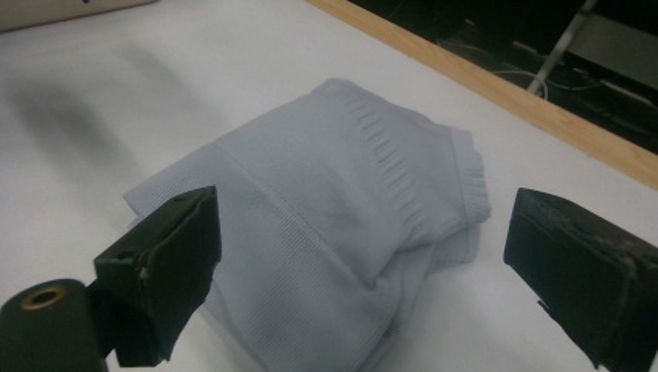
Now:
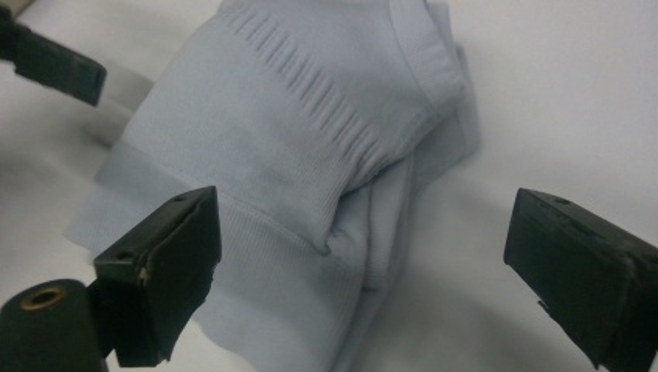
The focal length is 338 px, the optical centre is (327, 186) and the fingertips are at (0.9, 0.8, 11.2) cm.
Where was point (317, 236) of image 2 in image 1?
[371, 273]
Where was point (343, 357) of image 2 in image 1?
out of view
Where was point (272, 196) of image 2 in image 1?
[340, 231]
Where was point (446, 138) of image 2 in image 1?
[456, 243]
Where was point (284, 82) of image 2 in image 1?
[377, 158]
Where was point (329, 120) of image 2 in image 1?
[399, 195]
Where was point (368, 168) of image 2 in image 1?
[416, 238]
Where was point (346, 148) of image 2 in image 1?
[406, 218]
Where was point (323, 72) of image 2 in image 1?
[403, 163]
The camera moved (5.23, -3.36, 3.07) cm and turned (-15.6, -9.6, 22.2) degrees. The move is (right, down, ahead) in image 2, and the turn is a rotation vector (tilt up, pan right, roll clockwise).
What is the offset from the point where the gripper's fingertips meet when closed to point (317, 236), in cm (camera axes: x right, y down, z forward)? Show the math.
In image 1: (371, 273)
Lens distortion: small
Corrected for the turn = (371, 273) rotated by (15.6, 9.6, -22.2) degrees = (440, 148)
Disparity in x = 440 - 317 = 123 px
Pixels from centre = 440 - 327 = 113 px
Depth = (focal length * move right - pixels from centre * move ahead) / disparity = (338 * 5.23 - 113 * 3.07) / 123 = (1767.74 - 346.91) / 123 = 1420.83 / 123 = 11.6 cm
Right of the camera = (x - centre x) * depth / focal length = (317 - 327) * 11.6 / 338 = -0.3 cm
Down from the camera = (y - centre y) * depth / focal length = (236 - 186) * 11.6 / 338 = 1.7 cm
Offset = (right, down, depth) - fingertips = (-0.3, 1.7, 11.6) - (0.9, 0.8, 11.2) = (-1.2, 0.9, 0.4) cm
If I closed now, would that point be between the fingertips? yes
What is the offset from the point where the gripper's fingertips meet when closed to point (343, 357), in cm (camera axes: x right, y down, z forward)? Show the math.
In image 1: out of view, so can't triangulate
Depth ≈ 12.1 cm
Right of the camera = (x - centre x) * depth / focal length = (343 - 327) * 12.1 / 338 = 0.6 cm
Down from the camera = (y - centre y) * depth / focal length = (357 - 186) * 12.1 / 338 = 6.1 cm
Offset = (right, down, depth) - fingertips = (0.6, 6.1, 12.1) - (0.9, 0.8, 11.2) = (-0.3, 5.3, 0.9) cm
If I closed now, would that point be between the fingertips? no
